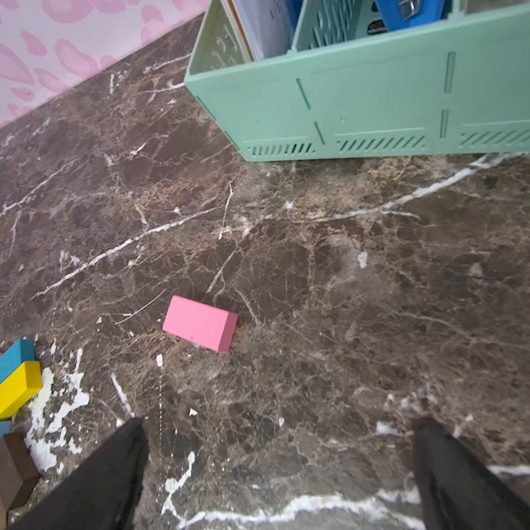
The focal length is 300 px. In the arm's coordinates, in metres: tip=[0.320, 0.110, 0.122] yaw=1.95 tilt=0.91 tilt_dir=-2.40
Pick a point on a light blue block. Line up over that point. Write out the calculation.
Light blue block: at (20, 352)
Spot straight below the gripper: (350, 413)
Offset right in the image ≈ -0.353 m
Offset up in the image ≈ 0.045 m
Image right, in the arm's axes = (cos(yaw), sin(yaw)) = (cos(1.95), sin(1.95)) = (-0.370, 0.929)
Image up, in the arm's axes = (-sin(yaw), cos(yaw)) = (-0.929, -0.370)
Move = offset right × image right + offset up × image up = -0.353 × (-0.370, 0.929) + 0.045 × (-0.929, -0.370) = (0.089, -0.345) m
Target = tip + move = (0.320, 0.110) + (0.089, -0.345) = (0.409, -0.235) m
Distance to move = √(0.089² + (-0.345)²) = 0.356 m
Lined up before the move (within 0.02 m)? 0.356 ≥ 0.02, so no
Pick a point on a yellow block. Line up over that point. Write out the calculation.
Yellow block: at (23, 383)
Spot straight below the gripper: (350, 413)
Offset right in the image ≈ -0.332 m
Offset up in the image ≈ 0.015 m
Image right, in the arm's axes = (cos(yaw), sin(yaw)) = (cos(1.95), sin(1.95)) = (-0.370, 0.929)
Image up, in the arm's axes = (-sin(yaw), cos(yaw)) = (-0.929, -0.370)
Move = offset right × image right + offset up × image up = -0.332 × (-0.370, 0.929) + 0.015 × (-0.929, -0.370) = (0.109, -0.314) m
Target = tip + move = (0.320, 0.110) + (0.109, -0.314) = (0.429, -0.204) m
Distance to move = √(0.109² + (-0.314)²) = 0.332 m
Lined up before the move (within 0.02 m)? 0.332 ≥ 0.02, so no
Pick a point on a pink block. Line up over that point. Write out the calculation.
Pink block: at (199, 323)
Spot straight below the gripper: (350, 413)
Offset right in the image ≈ -0.110 m
Offset up in the image ≈ 0.058 m
Image right, in the arm's axes = (cos(yaw), sin(yaw)) = (cos(1.95), sin(1.95)) = (-0.370, 0.929)
Image up, in the arm's axes = (-sin(yaw), cos(yaw)) = (-0.929, -0.370)
Move = offset right × image right + offset up × image up = -0.110 × (-0.370, 0.929) + 0.058 × (-0.929, -0.370) = (-0.013, -0.124) m
Target = tip + move = (0.320, 0.110) + (-0.013, -0.124) = (0.307, -0.014) m
Distance to move = √((-0.013)² + (-0.124)²) = 0.125 m
Lined up before the move (within 0.02 m)? 0.125 ≥ 0.02, so no
